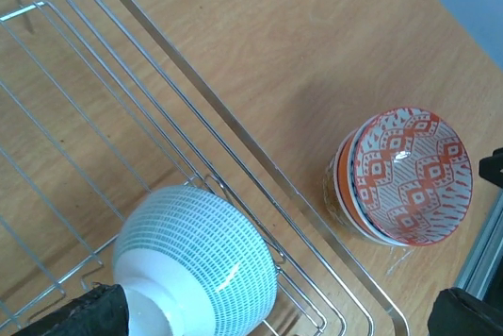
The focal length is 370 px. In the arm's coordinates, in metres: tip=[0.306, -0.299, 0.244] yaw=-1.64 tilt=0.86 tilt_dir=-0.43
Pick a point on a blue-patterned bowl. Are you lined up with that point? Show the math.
Blue-patterned bowl: at (194, 266)
Spot straight below the gripper: (196, 304)
Error right in the picture ≈ -0.003 m
Error up in the picture ≈ 0.019 m
Picture right, in the arm's axes = (cos(yaw), sin(yaw)) = (cos(-1.64), sin(-1.64)) = (-0.069, -0.998)
Picture up, in the arm's axes = (-sin(yaw), cos(yaw)) = (0.998, -0.069)
Move = error right × picture right + error up × picture up = -0.003 × (-0.069, -0.998) + 0.019 × (0.998, -0.069) = (0.019, 0.002) m
New position = tip + move = (0.306, -0.299) + (0.019, 0.002) = (0.325, -0.297) m
Length of the move = √(0.019² + 0.002²) = 0.019 m
Lined up (within 0.02 m)? 0.019 < 0.02, so yes
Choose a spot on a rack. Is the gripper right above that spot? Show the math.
Rack: at (59, 85)
Spot straight below the gripper: (196, 304)
Error right in the picture ≈ -0.112 m
Error up in the picture ≈ 0.176 m
Picture right, in the arm's axes = (cos(yaw), sin(yaw)) = (cos(-1.64), sin(-1.64)) = (-0.069, -0.998)
Picture up, in the arm's axes = (-sin(yaw), cos(yaw)) = (0.998, -0.069)
Move = error right × picture right + error up × picture up = -0.112 × (-0.069, -0.998) + 0.176 × (0.998, -0.069) = (0.183, 0.100) m
New position = tip + move = (0.306, -0.299) + (0.183, 0.100) = (0.489, -0.199) m
Length of the move = √(0.183² + 0.100²) = 0.209 m
Lined up (within 0.02 m)? 0.209 ≥ 0.02, so no
